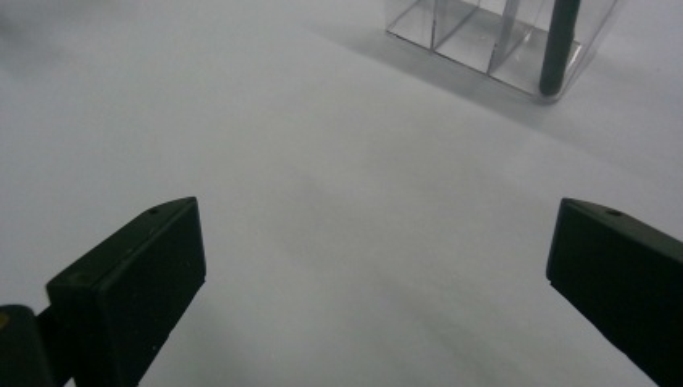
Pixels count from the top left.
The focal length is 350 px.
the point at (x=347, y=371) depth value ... 16 cm
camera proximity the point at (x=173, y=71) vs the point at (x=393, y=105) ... the point at (x=393, y=105)
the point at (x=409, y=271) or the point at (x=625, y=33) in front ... the point at (x=409, y=271)
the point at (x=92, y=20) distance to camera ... 32 cm
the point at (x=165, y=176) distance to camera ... 22 cm
